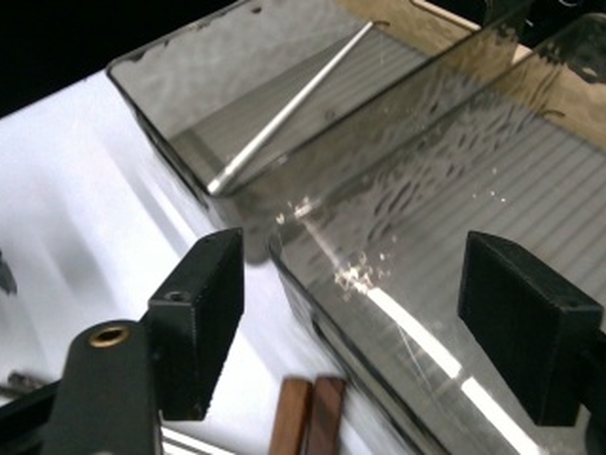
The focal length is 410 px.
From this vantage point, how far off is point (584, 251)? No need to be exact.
~245 millimeters
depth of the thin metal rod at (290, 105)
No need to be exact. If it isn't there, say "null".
~349 millimeters
